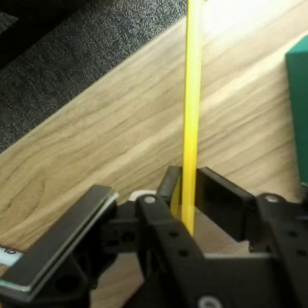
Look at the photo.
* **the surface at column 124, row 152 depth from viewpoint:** 22.3 cm
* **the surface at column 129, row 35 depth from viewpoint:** 91.6 cm
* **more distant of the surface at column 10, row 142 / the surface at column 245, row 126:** The surface at column 10, row 142
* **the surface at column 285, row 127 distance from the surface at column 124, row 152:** 11.1 cm
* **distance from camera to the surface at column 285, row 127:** 21.6 cm
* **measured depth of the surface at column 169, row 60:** 20.5 cm
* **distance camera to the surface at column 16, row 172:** 22.9 cm
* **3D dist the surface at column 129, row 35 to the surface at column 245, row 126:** 78.3 cm
